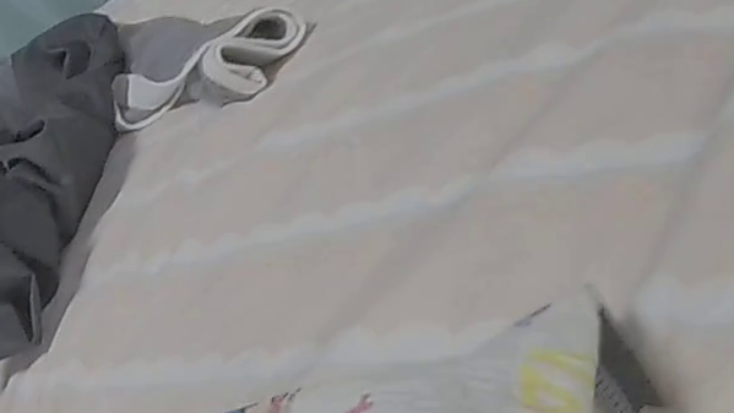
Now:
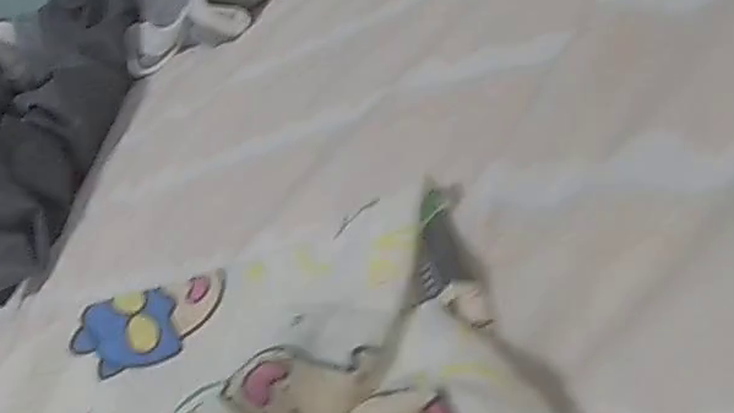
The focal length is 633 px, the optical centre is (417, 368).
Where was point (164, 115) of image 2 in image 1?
[171, 177]
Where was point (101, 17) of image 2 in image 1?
[85, 66]
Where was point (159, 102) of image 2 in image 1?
[160, 161]
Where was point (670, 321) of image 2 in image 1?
out of view
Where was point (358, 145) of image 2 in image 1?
[459, 236]
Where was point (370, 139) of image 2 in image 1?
[475, 230]
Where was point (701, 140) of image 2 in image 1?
out of view
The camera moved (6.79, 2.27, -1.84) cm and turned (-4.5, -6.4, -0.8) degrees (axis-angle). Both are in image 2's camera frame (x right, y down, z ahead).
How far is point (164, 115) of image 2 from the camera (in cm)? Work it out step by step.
Match in image 1: (171, 177)
Lens distortion: too large to triangulate
Depth ≈ 44.6 cm
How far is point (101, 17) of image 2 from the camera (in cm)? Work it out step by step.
Match in image 1: (85, 66)
Lens distortion: too large to triangulate
Depth ≈ 56.7 cm
